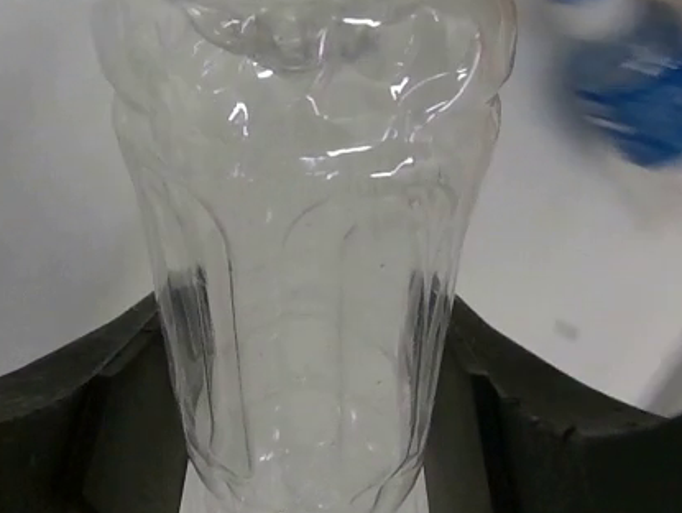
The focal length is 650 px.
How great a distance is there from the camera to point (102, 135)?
24.3cm

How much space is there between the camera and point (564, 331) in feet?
1.412

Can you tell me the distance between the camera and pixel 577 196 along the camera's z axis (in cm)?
38.0

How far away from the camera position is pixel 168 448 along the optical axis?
0.113 m

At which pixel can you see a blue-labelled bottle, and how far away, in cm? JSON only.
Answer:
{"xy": [631, 76], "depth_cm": 30.6}

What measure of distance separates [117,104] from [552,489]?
22.7cm

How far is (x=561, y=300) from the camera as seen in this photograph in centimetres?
41.5

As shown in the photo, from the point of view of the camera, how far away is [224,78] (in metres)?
0.249

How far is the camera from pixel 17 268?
0.823 ft

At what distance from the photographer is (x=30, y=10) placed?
0.213 m

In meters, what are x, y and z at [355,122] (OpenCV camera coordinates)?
(0.007, -0.060, 0.285)

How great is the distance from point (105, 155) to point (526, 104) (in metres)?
0.210

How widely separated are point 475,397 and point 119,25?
203 mm

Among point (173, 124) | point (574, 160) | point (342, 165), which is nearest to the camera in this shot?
point (173, 124)

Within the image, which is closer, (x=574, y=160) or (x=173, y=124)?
(x=173, y=124)

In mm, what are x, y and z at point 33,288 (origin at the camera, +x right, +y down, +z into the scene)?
(-123, 13, 257)

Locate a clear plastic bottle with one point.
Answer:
[304,189]

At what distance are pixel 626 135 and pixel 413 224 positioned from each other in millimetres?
122

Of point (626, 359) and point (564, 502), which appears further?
point (626, 359)
